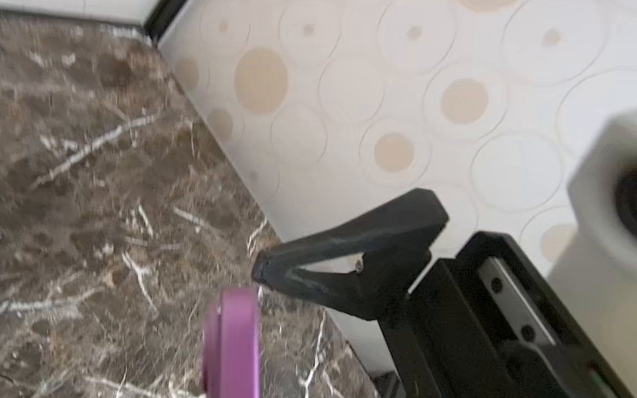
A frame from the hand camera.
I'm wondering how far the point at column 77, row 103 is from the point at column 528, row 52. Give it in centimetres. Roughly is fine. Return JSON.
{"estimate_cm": 57}
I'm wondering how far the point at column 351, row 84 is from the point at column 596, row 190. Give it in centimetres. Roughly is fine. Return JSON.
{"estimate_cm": 58}
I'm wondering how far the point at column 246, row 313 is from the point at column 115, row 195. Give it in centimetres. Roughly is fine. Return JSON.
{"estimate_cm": 44}
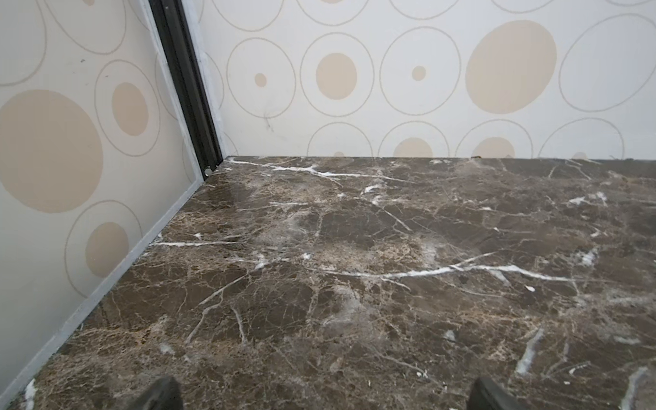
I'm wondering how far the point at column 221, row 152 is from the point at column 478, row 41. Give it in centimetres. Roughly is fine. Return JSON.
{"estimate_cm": 40}
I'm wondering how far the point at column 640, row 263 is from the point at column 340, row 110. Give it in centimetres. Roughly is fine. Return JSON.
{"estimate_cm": 36}
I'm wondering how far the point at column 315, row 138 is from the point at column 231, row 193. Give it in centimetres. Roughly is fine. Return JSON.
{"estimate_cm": 16}
